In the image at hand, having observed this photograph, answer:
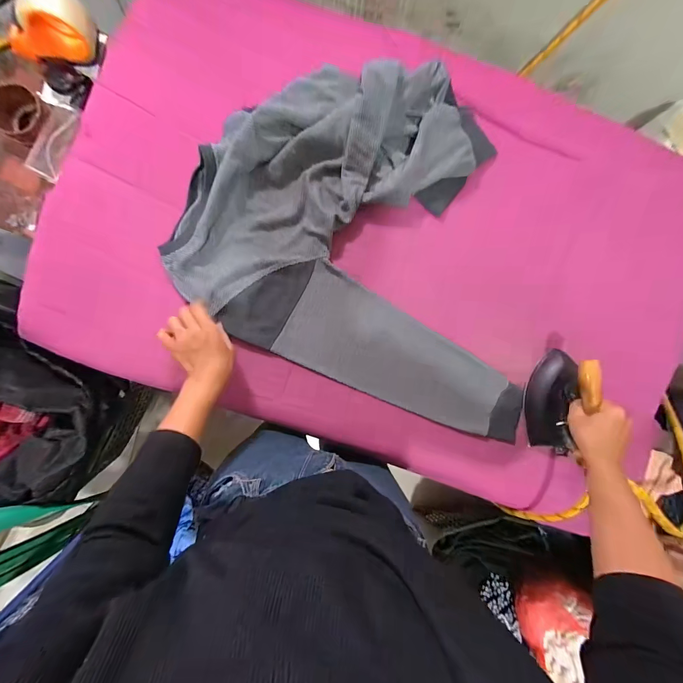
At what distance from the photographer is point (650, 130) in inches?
28.28

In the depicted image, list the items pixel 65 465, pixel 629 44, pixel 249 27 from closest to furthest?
1. pixel 65 465
2. pixel 249 27
3. pixel 629 44

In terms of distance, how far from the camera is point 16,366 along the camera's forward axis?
539 millimetres

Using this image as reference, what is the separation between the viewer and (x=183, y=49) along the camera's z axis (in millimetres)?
590

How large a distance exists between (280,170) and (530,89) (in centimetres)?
54.2

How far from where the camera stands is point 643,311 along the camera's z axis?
23.76 inches

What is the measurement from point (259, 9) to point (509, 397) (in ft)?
3.056

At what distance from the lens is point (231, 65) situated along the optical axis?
0.632m

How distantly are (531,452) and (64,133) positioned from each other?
1.085 meters

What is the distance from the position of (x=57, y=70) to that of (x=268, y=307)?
59.1 centimetres

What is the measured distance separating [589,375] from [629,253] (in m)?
0.353

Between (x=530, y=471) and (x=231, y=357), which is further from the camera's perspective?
(x=530, y=471)

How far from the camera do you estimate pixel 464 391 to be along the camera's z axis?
2.006 ft

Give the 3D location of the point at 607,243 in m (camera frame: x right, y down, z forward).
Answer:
(0.607, -0.224, 0.686)

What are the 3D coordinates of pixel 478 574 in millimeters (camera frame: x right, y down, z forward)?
(450, 766, 986)

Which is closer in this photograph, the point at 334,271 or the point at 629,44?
the point at 334,271

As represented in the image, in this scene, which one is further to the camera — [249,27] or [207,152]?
[249,27]

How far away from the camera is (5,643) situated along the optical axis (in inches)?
10.38

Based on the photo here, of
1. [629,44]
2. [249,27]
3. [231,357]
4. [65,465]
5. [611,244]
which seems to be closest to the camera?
[231,357]

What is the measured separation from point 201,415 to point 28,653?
252 millimetres

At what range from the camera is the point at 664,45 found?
0.724 meters

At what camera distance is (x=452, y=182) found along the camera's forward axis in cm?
55.4

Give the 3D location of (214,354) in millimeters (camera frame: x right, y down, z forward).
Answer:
(-192, 20, 453)
